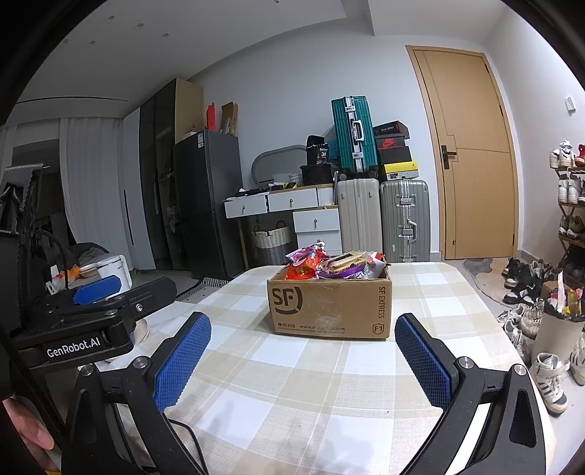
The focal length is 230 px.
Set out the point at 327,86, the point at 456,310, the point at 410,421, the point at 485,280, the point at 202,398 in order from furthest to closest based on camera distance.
the point at 327,86 → the point at 485,280 → the point at 456,310 → the point at 202,398 → the point at 410,421

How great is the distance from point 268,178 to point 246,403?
243.8 cm

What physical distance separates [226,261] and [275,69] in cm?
241.3

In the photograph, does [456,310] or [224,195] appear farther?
[224,195]

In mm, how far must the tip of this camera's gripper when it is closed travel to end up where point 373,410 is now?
195

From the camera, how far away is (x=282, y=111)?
7.347ft

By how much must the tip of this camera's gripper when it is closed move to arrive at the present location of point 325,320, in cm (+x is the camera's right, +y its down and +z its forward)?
(3.7, 7.8, 23.9)

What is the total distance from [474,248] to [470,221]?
11.44 inches

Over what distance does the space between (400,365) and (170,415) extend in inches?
13.51

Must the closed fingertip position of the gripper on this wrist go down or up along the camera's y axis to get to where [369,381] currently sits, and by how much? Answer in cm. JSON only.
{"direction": "down", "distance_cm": 14.1}

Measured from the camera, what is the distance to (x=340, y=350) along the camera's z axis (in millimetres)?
343

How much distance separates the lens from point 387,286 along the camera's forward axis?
32.6 cm

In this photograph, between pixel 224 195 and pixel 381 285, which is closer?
pixel 381 285

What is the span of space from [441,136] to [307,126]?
1438 mm

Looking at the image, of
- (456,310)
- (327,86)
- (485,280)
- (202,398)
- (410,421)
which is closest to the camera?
(410,421)

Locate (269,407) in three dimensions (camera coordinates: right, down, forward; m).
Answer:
(-0.044, 0.202, 0.241)

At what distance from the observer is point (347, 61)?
5.881ft

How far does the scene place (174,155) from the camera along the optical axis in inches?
87.13

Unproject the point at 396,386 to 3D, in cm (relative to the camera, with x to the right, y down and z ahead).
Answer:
(12.4, 17.9, 24.3)

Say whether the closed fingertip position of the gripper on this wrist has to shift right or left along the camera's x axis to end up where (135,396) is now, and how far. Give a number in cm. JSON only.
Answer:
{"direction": "left", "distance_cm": 5.5}

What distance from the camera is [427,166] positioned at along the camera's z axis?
1864mm

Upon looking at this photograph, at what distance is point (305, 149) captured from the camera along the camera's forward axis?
218.6 centimetres

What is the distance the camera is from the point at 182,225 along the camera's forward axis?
7.886ft

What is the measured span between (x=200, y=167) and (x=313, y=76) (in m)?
1.64

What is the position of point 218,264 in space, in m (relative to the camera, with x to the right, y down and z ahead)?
(-0.904, 0.130, 2.280)

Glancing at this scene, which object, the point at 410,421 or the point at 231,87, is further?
the point at 231,87

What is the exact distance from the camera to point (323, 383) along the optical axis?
0.907 feet
